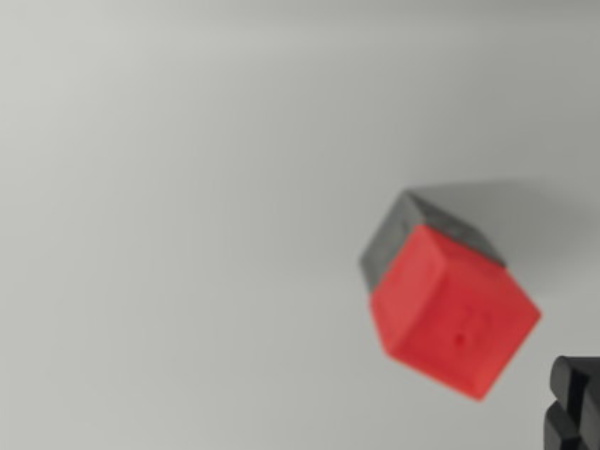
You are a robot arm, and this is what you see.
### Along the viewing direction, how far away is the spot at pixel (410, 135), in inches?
16.6 inches.

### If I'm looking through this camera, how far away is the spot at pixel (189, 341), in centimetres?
45.7 centimetres.

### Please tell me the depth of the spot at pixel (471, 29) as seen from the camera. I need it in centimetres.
40.2 centimetres.

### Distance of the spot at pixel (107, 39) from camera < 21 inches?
Yep.

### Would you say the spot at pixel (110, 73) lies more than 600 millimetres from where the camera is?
Nope.

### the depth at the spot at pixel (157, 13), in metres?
0.389 metres.

